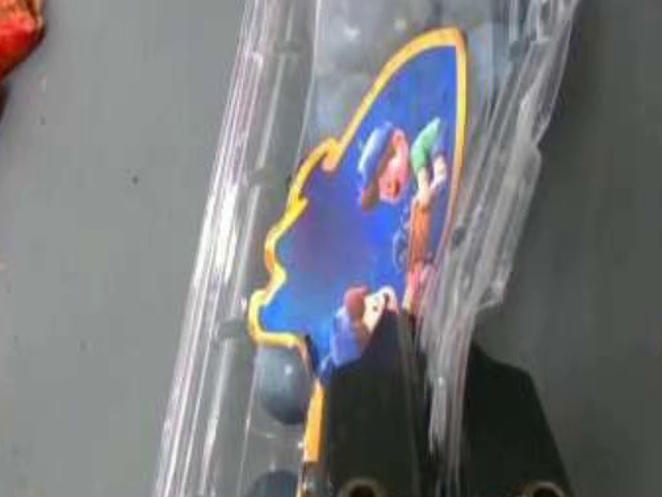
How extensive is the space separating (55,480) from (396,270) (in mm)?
153

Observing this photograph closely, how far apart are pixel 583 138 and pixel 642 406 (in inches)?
2.06

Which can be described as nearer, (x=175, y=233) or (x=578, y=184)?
(x=578, y=184)

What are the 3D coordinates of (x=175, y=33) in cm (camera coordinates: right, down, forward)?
(-6.5, -6.7, 28.2)

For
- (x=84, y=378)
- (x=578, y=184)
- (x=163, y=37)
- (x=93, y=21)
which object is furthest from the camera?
(x=93, y=21)

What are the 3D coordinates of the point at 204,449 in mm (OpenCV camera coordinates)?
(-37, 45, 190)

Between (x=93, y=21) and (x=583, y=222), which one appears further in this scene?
(x=93, y=21)

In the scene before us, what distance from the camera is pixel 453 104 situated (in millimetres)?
143

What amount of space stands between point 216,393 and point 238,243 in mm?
36

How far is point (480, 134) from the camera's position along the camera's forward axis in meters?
0.137

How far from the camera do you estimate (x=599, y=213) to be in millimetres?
145

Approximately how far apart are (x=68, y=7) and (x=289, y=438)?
0.868ft

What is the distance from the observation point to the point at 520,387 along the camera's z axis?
0.365ft

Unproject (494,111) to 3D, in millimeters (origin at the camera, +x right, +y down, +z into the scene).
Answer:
(35, -22, 138)

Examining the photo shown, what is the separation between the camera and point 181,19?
11.15 inches

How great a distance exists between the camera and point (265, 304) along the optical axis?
0.548ft

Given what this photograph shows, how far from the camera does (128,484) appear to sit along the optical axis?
8.09 inches

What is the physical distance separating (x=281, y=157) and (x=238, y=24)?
0.253 feet

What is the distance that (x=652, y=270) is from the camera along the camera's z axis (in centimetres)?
13.4

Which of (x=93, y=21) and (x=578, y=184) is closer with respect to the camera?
(x=578, y=184)

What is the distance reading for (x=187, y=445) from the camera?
0.194 m

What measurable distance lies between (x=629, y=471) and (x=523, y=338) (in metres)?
0.033

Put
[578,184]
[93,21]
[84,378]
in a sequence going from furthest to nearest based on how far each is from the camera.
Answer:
[93,21]
[84,378]
[578,184]
